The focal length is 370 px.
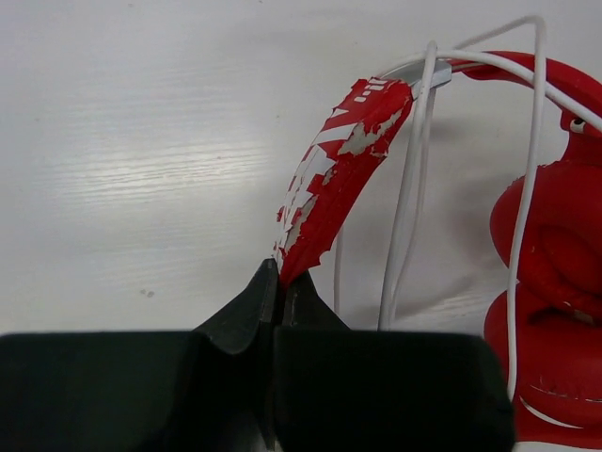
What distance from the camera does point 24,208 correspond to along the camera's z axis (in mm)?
228

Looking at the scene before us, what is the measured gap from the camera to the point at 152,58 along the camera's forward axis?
0.23 metres

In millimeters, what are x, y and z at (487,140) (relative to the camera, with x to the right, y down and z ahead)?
(129, -61, 254)

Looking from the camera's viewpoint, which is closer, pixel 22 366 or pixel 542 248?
pixel 22 366

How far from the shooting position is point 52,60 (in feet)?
0.72

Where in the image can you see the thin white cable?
(406, 188)

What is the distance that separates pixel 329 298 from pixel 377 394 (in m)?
0.23

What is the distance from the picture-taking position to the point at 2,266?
0.756 ft

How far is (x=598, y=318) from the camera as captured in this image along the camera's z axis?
159 millimetres

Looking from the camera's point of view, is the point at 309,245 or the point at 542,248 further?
the point at 542,248

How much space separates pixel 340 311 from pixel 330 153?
16.8 centimetres

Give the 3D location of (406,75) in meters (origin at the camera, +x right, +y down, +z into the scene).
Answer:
(0.034, -0.049, 0.117)

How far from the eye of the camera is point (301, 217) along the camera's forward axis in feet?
0.37

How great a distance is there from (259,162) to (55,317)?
16.7 centimetres

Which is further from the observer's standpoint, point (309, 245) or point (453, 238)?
point (453, 238)

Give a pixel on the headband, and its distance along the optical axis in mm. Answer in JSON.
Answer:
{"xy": [331, 173], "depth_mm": 109}

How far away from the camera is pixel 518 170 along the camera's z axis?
25.9 centimetres

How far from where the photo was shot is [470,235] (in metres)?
0.26

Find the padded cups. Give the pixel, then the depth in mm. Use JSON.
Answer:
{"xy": [550, 283], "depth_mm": 167}
